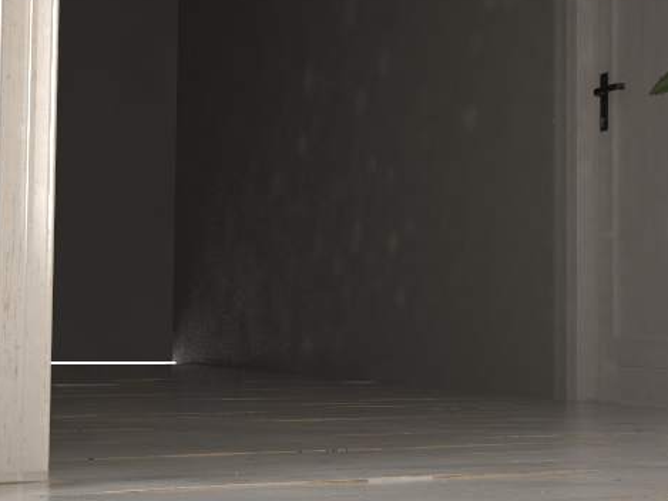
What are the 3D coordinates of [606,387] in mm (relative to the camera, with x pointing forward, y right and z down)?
(4466, 961, 486)

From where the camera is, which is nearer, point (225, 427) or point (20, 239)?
point (20, 239)

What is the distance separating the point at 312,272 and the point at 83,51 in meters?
2.84

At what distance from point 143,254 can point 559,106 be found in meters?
4.45

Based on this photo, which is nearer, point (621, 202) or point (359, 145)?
point (621, 202)

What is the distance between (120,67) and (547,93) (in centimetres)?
447

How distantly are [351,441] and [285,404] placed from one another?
1.31 m

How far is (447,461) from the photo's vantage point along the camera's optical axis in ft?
7.83

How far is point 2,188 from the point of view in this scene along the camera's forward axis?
214cm

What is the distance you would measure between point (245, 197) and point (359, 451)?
4.91 meters

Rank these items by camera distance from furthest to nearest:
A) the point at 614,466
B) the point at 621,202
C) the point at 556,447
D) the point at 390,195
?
the point at 390,195, the point at 621,202, the point at 556,447, the point at 614,466

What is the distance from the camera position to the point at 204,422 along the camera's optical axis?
3.31 m

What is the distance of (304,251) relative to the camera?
21.6ft

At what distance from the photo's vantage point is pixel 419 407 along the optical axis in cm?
401

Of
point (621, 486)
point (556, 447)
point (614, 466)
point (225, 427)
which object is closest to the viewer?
point (621, 486)

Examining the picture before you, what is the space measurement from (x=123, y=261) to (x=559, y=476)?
6.50 meters

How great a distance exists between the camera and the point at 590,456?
99.3 inches

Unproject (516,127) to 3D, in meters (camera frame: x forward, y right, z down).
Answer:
(4.84, 0.70, -0.47)

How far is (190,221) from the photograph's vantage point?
27.1 feet

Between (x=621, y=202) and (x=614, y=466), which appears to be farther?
(x=621, y=202)

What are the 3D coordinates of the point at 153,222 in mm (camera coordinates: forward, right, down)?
(8535, -1228, -188)

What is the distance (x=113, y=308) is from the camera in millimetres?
8386

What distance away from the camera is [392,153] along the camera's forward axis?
5.74 metres
